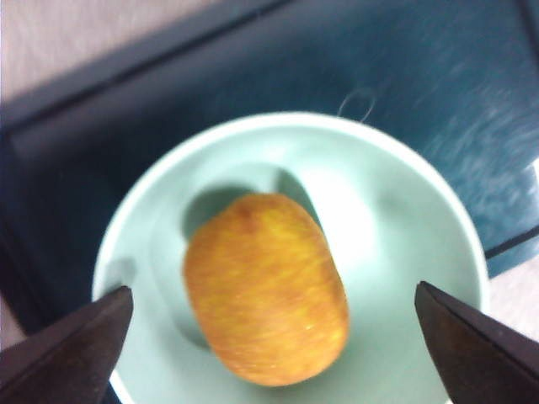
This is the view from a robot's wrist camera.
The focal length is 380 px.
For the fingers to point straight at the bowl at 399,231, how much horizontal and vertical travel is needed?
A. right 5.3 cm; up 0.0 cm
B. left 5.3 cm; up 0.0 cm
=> A
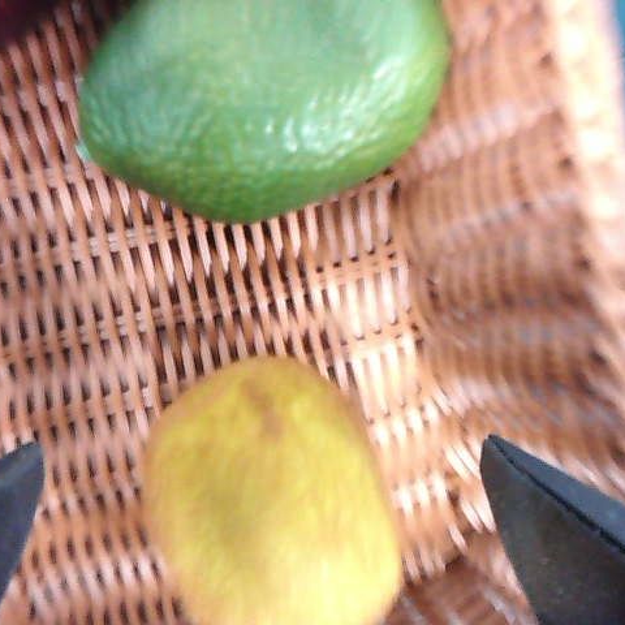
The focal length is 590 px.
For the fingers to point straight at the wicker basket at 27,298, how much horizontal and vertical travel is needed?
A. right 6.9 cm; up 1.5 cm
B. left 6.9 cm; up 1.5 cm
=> B
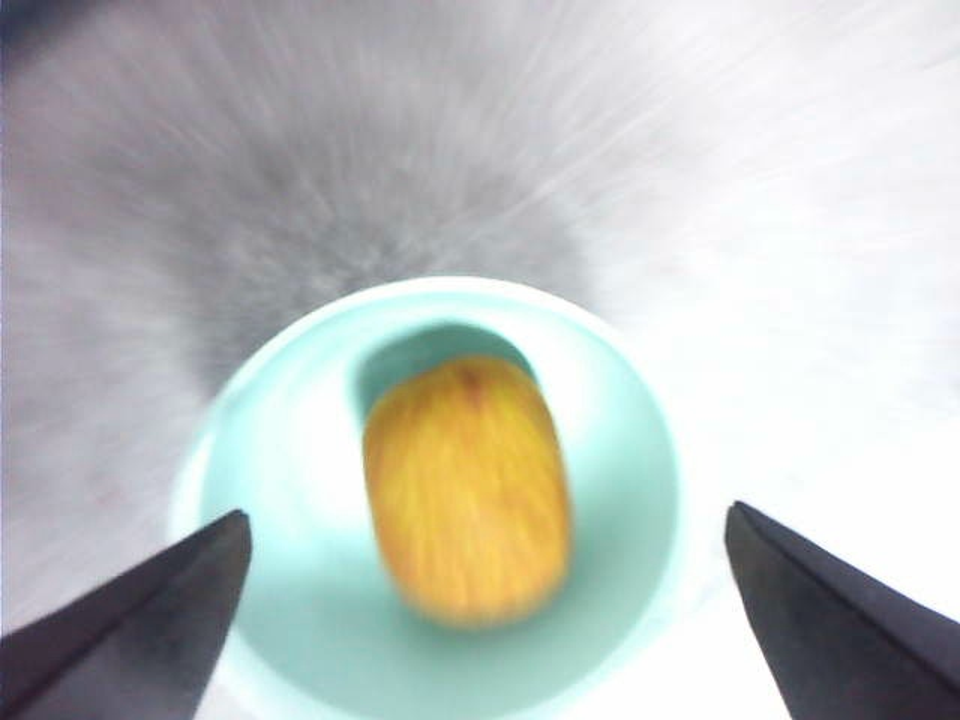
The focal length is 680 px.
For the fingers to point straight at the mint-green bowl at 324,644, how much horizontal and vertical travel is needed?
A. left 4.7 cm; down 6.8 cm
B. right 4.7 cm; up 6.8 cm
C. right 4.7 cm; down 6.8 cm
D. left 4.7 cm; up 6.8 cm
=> A
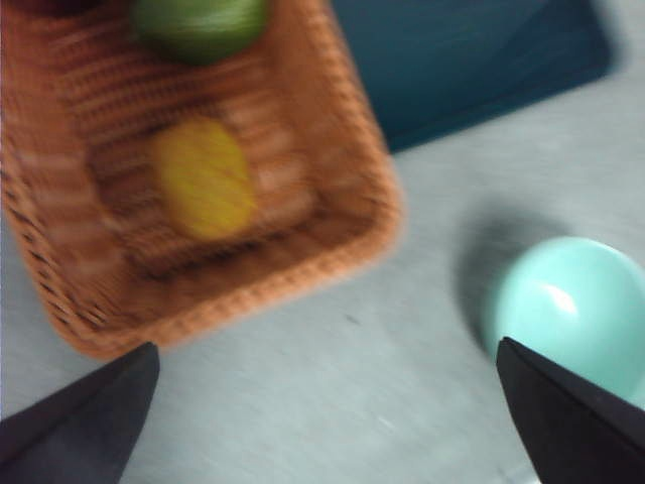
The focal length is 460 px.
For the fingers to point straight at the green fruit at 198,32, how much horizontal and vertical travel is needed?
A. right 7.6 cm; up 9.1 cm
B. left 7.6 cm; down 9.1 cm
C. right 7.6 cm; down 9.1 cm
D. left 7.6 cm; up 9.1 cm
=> D
